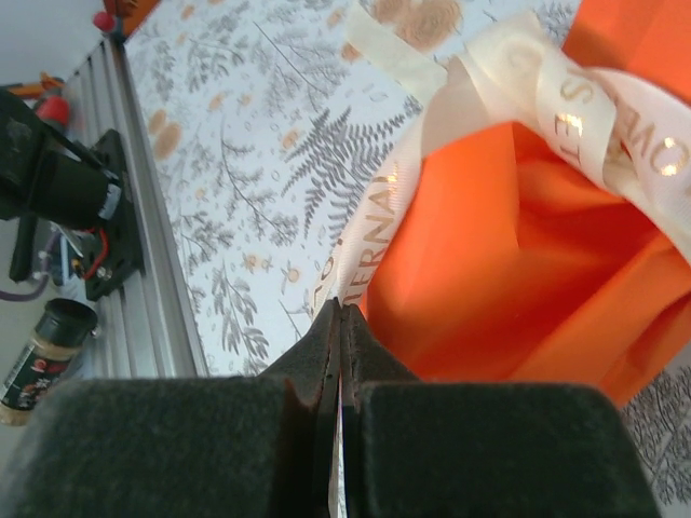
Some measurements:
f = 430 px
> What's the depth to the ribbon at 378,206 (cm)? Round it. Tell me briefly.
About 14 cm from the camera.
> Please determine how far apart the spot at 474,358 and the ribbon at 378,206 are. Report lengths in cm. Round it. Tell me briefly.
Roughly 6 cm in a straight line.
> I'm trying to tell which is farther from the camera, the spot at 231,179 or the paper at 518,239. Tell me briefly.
The spot at 231,179, it's more distant.
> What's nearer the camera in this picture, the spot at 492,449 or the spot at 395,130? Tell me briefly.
The spot at 492,449 is the nearer one.
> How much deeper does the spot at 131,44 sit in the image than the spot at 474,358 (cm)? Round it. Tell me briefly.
Roughly 39 cm farther from the camera.
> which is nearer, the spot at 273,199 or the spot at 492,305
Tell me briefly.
The nearer one is the spot at 492,305.
